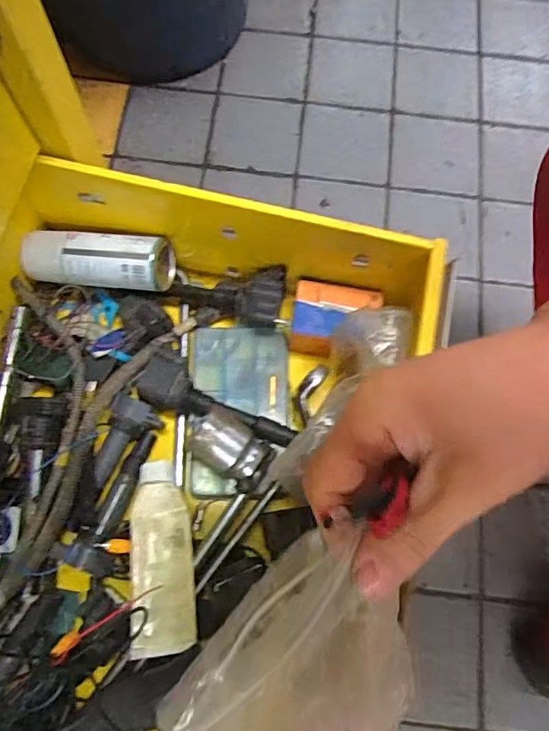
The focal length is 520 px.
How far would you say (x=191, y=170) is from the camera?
2.917 ft

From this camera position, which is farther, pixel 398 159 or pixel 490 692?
pixel 398 159

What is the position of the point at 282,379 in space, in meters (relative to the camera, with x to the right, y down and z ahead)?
(0.008, 0.015, 0.554)

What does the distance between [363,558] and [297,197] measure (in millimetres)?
760

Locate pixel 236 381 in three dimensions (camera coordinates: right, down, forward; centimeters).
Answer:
(-4.0, 1.7, 55.2)

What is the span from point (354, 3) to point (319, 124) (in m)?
0.30

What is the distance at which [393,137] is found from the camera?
0.93 metres

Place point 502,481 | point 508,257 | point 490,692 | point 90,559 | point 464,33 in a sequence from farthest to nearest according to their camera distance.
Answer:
point 464,33 > point 508,257 > point 490,692 > point 90,559 > point 502,481

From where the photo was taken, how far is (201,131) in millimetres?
910

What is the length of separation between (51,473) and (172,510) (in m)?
0.12

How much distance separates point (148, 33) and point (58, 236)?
0.56 meters

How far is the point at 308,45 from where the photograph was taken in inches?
38.84

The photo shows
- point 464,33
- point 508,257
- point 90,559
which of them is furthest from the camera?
point 464,33

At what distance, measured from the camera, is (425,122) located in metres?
0.94

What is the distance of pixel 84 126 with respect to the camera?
43.7 centimetres

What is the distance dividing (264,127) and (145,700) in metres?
0.87

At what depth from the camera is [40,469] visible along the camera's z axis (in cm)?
47.8

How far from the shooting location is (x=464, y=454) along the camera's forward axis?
208 mm

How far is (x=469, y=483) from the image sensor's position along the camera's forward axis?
20.6cm

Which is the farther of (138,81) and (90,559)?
(138,81)

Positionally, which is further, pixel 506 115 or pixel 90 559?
pixel 506 115

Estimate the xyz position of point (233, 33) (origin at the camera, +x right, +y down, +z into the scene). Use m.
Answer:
(-0.075, -0.612, 0.958)

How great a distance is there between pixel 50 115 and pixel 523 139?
2.741 feet
